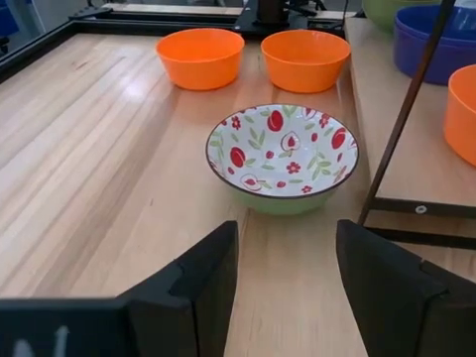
Horizontal direction for moving the thin black bar near <439, 29> to the patterned bowl near <283, 152>? (left/right)
Left

Based on this camera view, which vertical direction (up or down) moves the gripper toward the thin black bar near <439, 29>?
Up

The patterned bowl near <283, 152> doesn't move. Which direction in the frame, up or down, does the thin black bar near <439, 29> have to travel to reach it?
Down

